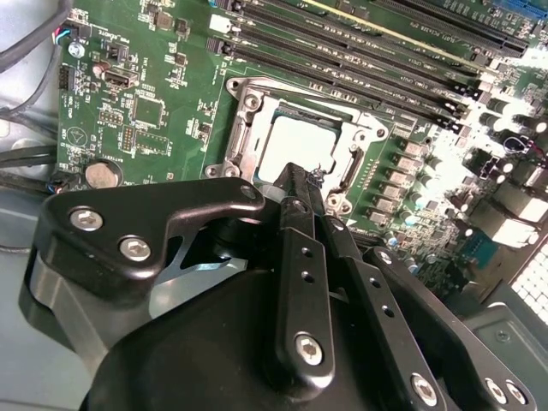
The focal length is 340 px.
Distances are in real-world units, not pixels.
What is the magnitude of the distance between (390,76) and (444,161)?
6.9 cm

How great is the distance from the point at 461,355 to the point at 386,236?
165 millimetres

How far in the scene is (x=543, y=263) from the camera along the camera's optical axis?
208mm

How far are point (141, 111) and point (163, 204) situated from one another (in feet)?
0.439

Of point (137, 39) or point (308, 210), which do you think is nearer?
point (308, 210)

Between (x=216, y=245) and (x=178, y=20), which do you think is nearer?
(x=216, y=245)

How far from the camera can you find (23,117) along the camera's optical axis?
0.705 ft

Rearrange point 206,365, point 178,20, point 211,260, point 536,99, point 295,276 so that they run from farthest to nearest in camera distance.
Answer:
point 536,99, point 178,20, point 211,260, point 295,276, point 206,365

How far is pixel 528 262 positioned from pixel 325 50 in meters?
0.187

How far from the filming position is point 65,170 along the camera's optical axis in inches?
8.54

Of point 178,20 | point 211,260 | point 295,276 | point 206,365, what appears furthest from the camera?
point 178,20

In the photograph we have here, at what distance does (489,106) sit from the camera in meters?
0.205

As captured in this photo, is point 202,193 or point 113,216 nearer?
point 113,216

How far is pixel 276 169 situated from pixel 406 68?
95 millimetres

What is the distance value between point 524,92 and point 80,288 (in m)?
0.249

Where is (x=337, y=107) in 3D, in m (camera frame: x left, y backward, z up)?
(-0.039, -0.202, 0.057)

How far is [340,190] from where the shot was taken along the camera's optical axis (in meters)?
0.224

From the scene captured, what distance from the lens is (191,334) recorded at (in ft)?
0.212

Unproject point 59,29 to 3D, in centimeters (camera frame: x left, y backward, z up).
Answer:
(10.5, -16.5, 8.6)

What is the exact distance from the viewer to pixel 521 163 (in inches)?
8.62

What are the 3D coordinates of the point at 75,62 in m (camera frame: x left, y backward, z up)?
(0.110, -0.187, 0.079)

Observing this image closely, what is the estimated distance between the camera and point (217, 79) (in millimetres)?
194

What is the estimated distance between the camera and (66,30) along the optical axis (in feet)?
0.538
